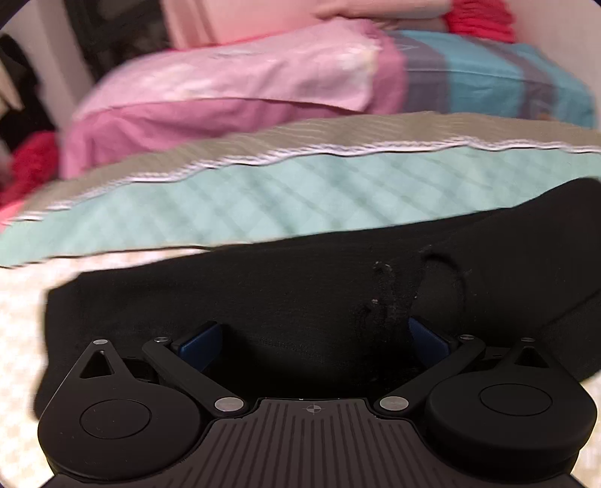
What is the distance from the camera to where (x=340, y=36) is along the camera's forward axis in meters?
0.629

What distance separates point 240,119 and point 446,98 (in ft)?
1.751

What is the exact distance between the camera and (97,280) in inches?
6.84

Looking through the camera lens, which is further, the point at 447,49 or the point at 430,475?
the point at 447,49

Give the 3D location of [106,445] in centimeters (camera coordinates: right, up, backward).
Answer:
(-4.3, -4.0, -3.7)

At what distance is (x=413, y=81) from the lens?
22.16 inches

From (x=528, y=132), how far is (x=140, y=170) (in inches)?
17.74

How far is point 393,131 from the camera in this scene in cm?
24.7

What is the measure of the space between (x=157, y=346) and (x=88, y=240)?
8.51 inches

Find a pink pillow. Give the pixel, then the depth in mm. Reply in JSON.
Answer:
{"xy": [225, 86], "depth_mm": 579}

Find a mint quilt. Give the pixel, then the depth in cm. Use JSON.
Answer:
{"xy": [263, 192], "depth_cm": 22.0}

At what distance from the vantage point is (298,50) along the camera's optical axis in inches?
23.08

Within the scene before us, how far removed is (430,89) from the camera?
57.3cm

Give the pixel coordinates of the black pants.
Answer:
(263, 285)

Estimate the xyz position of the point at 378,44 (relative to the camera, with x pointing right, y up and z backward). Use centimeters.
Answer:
(18.0, 55.8, -57.1)

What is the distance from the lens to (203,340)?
0.113 m

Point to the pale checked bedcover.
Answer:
[23, 323]

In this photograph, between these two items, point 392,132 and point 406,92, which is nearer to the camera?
point 392,132

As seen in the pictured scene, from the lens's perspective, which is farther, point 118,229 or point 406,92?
point 406,92

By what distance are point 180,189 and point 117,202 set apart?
75 mm

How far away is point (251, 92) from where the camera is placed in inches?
23.13
